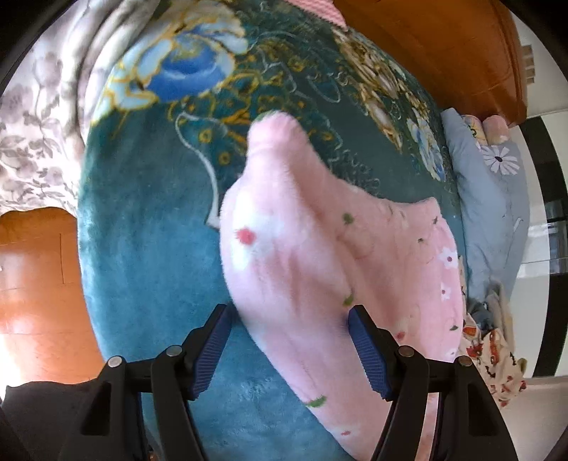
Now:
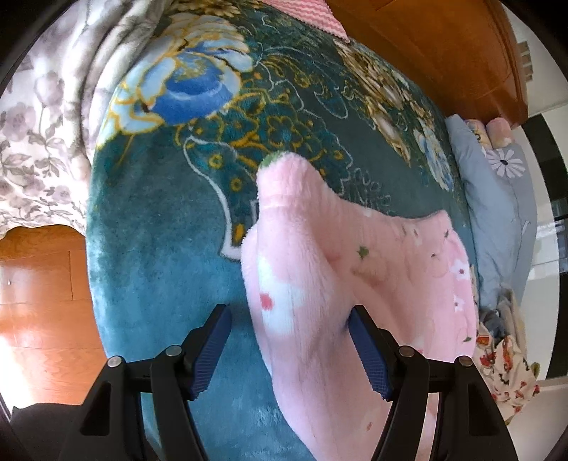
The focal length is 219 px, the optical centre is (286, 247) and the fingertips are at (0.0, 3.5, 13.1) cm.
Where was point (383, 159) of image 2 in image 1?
[373, 144]
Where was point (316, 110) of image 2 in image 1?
[308, 93]
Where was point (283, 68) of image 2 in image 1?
[278, 52]
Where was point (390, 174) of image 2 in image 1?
[380, 159]
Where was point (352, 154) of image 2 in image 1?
[342, 136]
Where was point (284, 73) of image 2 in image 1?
[278, 56]
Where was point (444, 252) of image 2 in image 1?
[433, 238]
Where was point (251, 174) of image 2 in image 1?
[240, 149]
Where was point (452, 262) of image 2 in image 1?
[440, 250]
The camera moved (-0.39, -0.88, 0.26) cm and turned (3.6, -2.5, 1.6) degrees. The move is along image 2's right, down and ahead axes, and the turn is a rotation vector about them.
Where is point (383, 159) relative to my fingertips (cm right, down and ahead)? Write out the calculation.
In image 1: (373, 144)
Lens distortion: too large to triangulate
Depth by eye ≈ 25.0 cm
Right of the camera ≈ 12.7 cm
Down from the camera ≈ -11.6 cm
Offset = (right, down, depth) − fingertips = (12.7, -11.6, 25.0) − (0.0, 3.5, 13.1) = (12.7, -15.1, 11.9) cm
Between the fingers? no
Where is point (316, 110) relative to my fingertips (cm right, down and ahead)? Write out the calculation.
In image 1: (308, 93)
Lens distortion: too large to triangulate
Depth by eye ≈ 19.8 cm
Right of the camera ≈ 3.2 cm
Down from the camera ≈ -14.6 cm
Offset = (right, down, depth) − fingertips = (3.2, -14.6, 19.8) − (0.0, 3.5, 13.1) = (3.2, -18.1, 6.7) cm
Between the fingers? no
